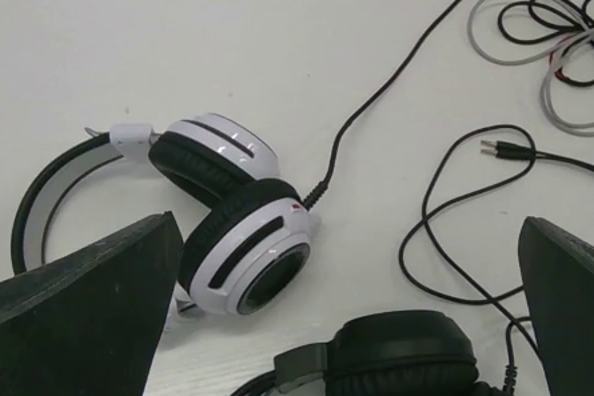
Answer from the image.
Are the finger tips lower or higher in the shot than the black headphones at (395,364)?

Higher.

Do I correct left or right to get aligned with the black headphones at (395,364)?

Right.

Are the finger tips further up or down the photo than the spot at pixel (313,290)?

Up.

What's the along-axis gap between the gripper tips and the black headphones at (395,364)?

3.9 centimeters.

